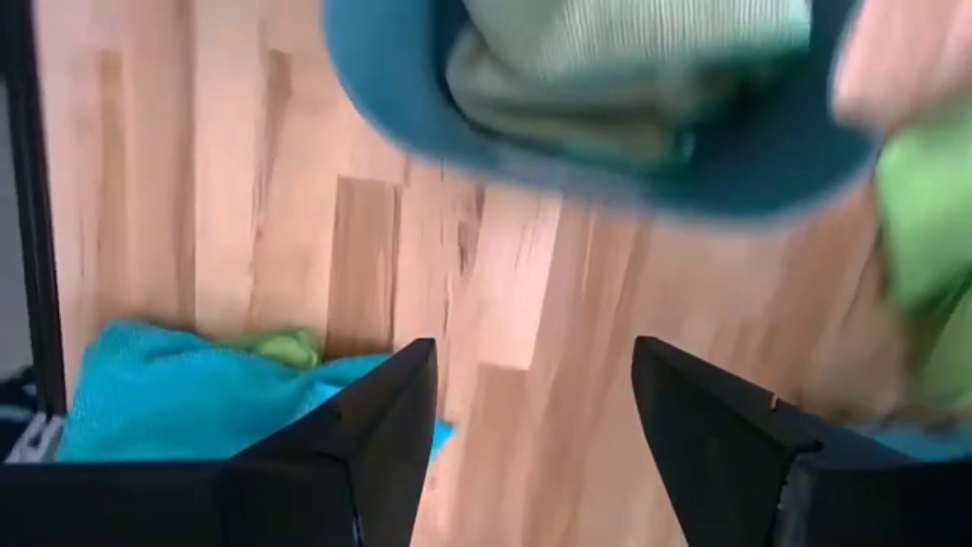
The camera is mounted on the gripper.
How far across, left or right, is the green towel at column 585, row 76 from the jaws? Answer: 0.029 m to the right
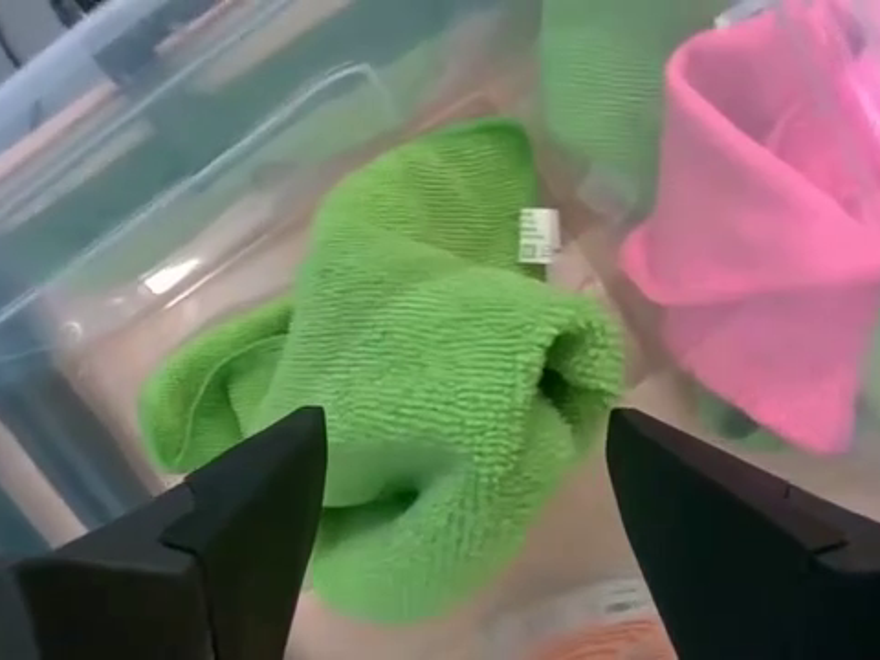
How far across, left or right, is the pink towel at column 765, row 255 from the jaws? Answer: 0.096 m to the right
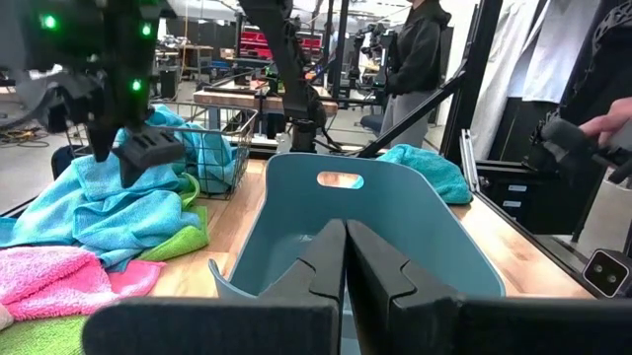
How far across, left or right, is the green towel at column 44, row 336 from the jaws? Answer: 0.209 m to the left
